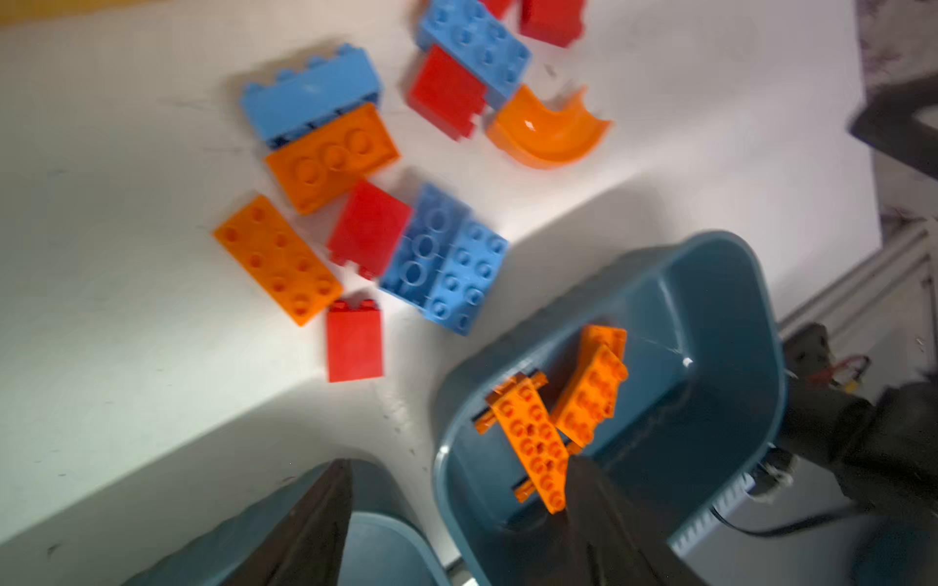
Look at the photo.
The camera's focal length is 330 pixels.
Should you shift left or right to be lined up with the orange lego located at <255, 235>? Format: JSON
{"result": "left"}

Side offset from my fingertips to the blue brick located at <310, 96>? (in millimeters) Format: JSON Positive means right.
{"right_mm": -71}

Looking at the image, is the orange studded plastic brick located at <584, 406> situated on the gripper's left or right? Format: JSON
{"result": "right"}

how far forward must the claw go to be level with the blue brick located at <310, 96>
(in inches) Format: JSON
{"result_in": 4.8}

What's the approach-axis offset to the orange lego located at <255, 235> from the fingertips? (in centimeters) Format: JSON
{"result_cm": 10.9}

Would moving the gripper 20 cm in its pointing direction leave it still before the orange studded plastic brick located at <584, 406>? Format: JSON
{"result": false}

